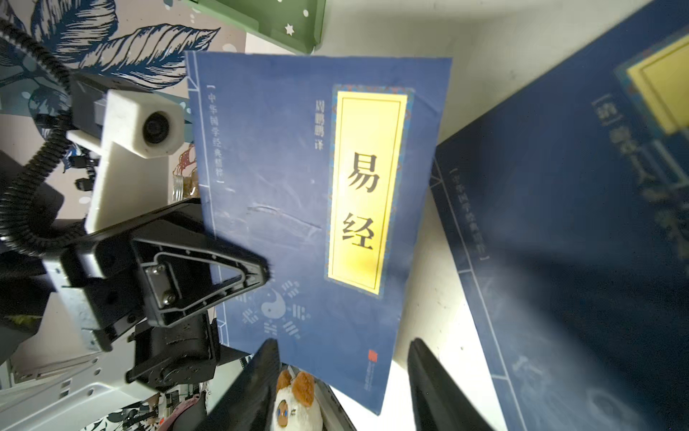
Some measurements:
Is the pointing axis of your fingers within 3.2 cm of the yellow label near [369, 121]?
No.
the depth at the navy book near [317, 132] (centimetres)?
Roughly 11.5 cm.
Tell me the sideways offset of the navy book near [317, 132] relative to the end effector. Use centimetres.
Left by 1.1 cm.
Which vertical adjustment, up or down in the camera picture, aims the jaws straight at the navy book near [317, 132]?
Up.
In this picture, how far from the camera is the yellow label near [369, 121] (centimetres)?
Roughly 10.5 cm.
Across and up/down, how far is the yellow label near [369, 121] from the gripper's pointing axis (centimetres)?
Right by 1.3 cm, up by 7.3 cm.
